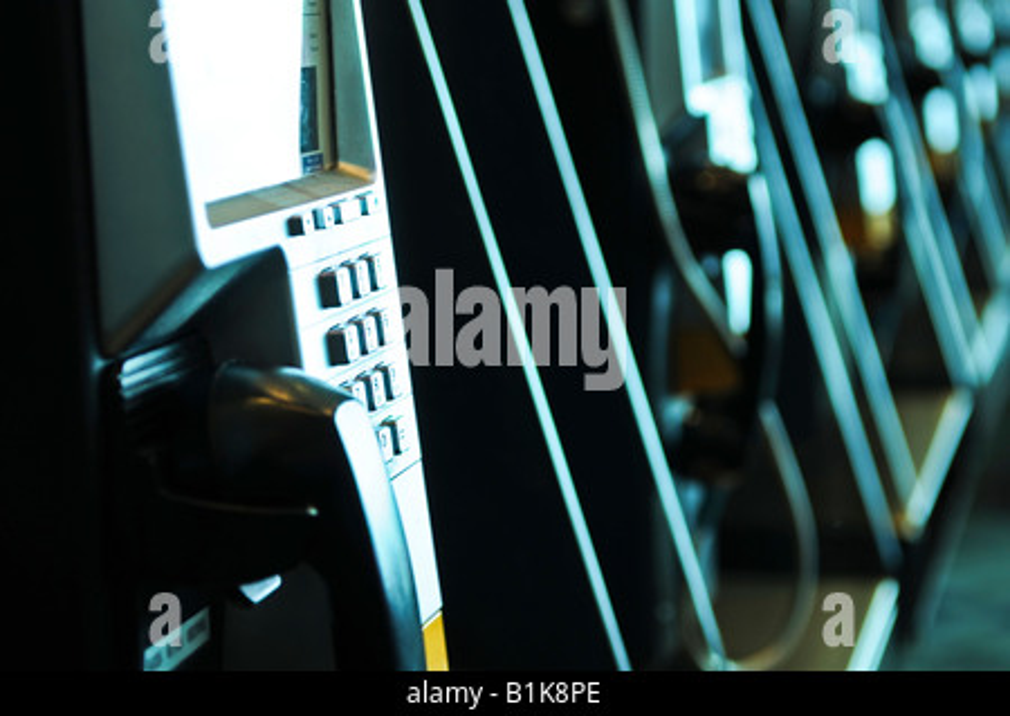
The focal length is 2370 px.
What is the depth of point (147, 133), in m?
0.79
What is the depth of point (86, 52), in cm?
78.7
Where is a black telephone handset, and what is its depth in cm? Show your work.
Location: (268, 501)
Endpoints: (131, 360), (425, 667)
Apparent size = √((425 - 131)² + (667 - 360)²) = 425 px
Actual size ≈ 15.0 cm
Depth = focal length × actual size / apparent size = 2370 × 15.0 / 425 = 83.6 cm
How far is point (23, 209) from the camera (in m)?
0.79
